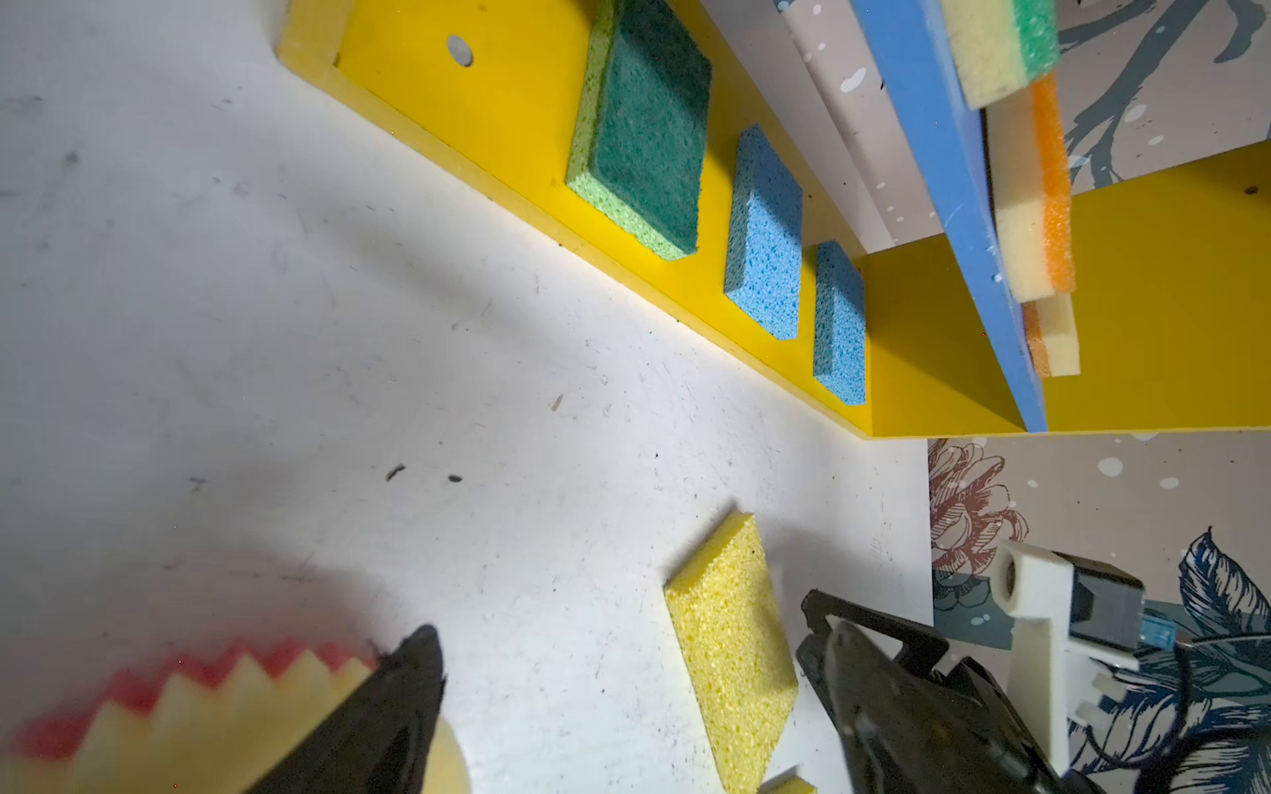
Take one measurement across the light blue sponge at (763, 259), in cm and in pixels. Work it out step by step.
True size ≈ 12.2 cm
Endpoints: (760, 324), (769, 144)
Size in pixels = √((769 - 760)² + (324 - 144)²) = 180 px
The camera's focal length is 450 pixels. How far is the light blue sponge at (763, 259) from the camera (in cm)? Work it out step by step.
Distance = focal length × true size / size in pixels = 450 × 12.2 / 180 = 30.5 cm
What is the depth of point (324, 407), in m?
0.132
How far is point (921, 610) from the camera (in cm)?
56.7
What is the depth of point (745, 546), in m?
0.264
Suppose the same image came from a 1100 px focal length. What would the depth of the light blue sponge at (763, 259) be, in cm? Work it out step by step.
Distance = focal length × true size / size in pixels = 1100 × 12.2 / 180 = 74.6 cm
